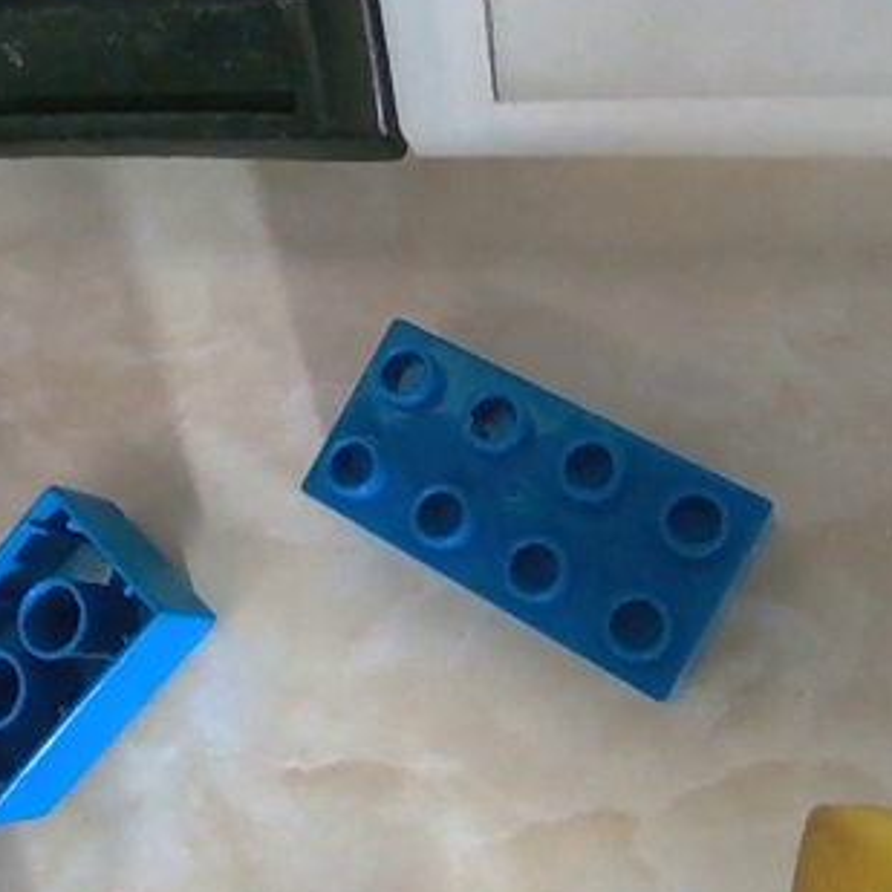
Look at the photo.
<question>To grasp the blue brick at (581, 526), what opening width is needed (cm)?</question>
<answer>approx. 3 centimetres</answer>
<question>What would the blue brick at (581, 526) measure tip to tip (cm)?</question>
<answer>approx. 6 centimetres</answer>
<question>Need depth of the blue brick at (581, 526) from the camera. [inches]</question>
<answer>approx. 6 inches</answer>
